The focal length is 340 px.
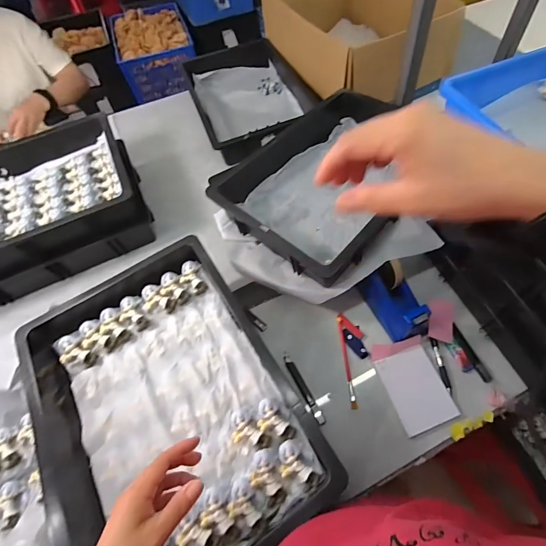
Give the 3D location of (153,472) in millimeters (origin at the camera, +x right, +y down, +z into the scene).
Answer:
(-117, 197, 372)

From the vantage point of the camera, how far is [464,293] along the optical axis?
2.013 feet

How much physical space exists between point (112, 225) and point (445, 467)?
3.608 feet

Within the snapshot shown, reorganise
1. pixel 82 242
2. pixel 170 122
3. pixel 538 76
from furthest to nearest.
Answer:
pixel 170 122, pixel 82 242, pixel 538 76

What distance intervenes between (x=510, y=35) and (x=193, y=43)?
1963 mm

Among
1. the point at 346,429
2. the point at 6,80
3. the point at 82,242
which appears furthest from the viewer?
the point at 6,80

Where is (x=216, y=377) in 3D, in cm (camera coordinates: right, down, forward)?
(-8.4, 15.9, 55.0)

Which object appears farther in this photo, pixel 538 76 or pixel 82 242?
pixel 82 242

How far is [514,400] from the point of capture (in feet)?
1.768

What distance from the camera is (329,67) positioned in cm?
91.1

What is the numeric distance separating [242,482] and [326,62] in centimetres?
99.7

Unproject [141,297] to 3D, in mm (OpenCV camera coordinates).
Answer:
(-226, 40, 622)

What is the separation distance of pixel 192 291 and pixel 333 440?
1.143 feet

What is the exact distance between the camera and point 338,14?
1052 millimetres

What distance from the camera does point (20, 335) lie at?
57.7cm

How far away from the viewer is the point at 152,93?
2.252m

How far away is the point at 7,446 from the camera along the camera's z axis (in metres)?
0.661

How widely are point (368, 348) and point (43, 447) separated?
0.516 metres

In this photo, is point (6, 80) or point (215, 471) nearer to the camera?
point (215, 471)

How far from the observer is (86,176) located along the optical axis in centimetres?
82.7

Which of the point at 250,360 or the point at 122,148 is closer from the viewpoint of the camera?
the point at 250,360

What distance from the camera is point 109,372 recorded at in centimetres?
59.7

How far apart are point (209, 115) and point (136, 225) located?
426 mm
